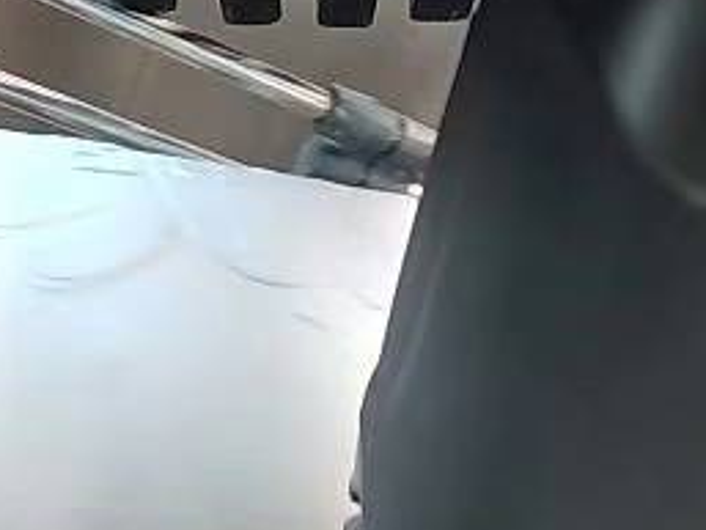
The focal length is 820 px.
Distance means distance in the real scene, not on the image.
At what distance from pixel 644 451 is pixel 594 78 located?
0.97 inches

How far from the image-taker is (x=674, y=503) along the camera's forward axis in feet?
0.190

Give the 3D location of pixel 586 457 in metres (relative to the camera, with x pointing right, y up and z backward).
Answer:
(0.015, -0.013, -0.059)

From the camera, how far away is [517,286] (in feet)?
0.190

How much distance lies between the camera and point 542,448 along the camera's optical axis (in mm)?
60

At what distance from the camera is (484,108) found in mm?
58

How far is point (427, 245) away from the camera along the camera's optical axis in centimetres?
6.8

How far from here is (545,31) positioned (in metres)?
0.052

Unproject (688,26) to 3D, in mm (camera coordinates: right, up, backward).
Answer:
(18, 13, -44)

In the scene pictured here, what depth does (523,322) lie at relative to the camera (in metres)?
0.058

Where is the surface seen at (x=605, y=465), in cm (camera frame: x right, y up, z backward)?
(1.7, -1.3, -5.8)

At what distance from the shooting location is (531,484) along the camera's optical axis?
0.062 meters

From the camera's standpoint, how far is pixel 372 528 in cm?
8.1
